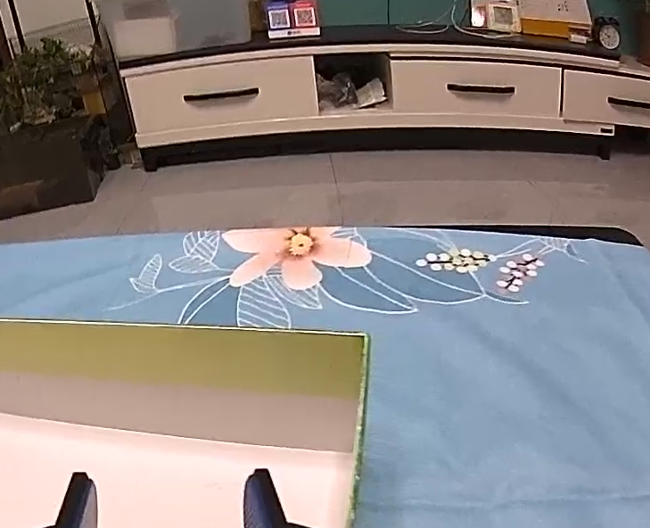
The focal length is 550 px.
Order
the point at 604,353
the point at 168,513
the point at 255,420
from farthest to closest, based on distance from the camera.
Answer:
the point at 604,353
the point at 255,420
the point at 168,513

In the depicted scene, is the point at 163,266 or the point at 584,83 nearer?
the point at 163,266

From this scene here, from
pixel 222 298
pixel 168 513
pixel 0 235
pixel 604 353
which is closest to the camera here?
pixel 168 513

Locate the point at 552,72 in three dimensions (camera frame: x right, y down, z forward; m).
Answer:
(0.789, -0.643, 1.653)

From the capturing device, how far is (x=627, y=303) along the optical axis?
357mm

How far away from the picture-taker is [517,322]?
34.0cm

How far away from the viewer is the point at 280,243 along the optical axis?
42.1 cm

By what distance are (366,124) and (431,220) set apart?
18.33 inches

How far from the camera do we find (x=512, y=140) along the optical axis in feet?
5.98

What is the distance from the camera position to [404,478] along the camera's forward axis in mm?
242

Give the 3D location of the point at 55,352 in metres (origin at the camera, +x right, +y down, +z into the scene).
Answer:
(-0.128, 0.041, 0.237)

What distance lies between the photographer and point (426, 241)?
422 mm

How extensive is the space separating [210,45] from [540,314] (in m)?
1.53

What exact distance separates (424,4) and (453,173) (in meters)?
0.67

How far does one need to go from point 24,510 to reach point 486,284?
0.32 m

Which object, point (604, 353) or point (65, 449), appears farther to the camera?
point (604, 353)

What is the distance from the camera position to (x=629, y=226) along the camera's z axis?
4.713 feet

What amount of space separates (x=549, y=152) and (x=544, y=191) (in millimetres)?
354

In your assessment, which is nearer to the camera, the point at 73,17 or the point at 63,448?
the point at 63,448

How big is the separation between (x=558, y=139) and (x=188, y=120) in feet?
4.20

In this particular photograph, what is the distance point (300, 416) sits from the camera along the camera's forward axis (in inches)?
9.45

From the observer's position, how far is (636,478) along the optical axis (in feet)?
0.76

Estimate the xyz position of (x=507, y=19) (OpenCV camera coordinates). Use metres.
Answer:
(0.704, -0.880, 1.775)
